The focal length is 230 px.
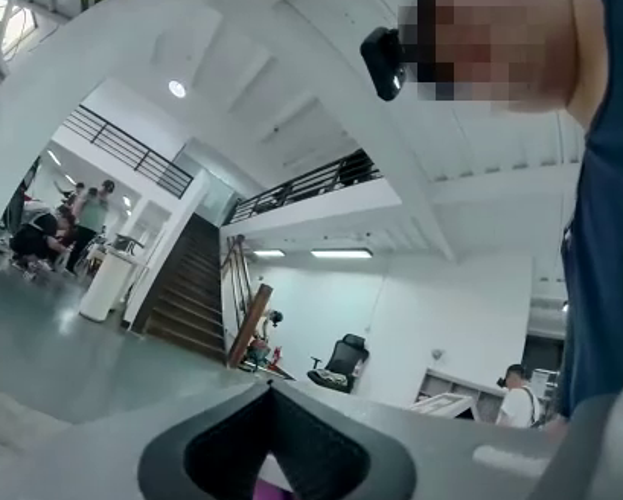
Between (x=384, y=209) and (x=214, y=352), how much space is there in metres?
2.894

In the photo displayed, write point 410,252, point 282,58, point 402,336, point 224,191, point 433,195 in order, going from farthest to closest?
point 224,191, point 410,252, point 402,336, point 433,195, point 282,58

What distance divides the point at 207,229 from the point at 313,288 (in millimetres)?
3451

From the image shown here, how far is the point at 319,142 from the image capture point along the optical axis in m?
5.941

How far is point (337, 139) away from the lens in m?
5.645

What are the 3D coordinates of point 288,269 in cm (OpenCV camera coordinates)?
(-51.7, 43.3, 519.8)

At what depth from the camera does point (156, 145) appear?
5.228 meters

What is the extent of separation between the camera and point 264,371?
11.373 ft

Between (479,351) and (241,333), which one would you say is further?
(241,333)

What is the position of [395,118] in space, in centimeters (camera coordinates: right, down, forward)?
(67.9, -103.7, 168.8)

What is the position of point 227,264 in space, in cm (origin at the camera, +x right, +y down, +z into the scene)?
(-178.9, 29.9, 467.7)

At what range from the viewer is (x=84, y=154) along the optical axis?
400.6 centimetres

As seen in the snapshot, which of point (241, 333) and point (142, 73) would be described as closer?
point (241, 333)

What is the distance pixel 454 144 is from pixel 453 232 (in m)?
1.241

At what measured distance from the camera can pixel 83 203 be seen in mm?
2342

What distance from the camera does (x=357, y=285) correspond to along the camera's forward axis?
3.730 m

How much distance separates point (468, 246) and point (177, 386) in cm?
348.7

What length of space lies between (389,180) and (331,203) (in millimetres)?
1179

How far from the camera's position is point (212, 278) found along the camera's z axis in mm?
4225

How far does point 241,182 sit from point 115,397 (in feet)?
22.090

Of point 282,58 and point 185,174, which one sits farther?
point 185,174

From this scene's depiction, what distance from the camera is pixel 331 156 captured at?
592.1cm

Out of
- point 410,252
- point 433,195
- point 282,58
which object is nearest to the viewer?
point 282,58
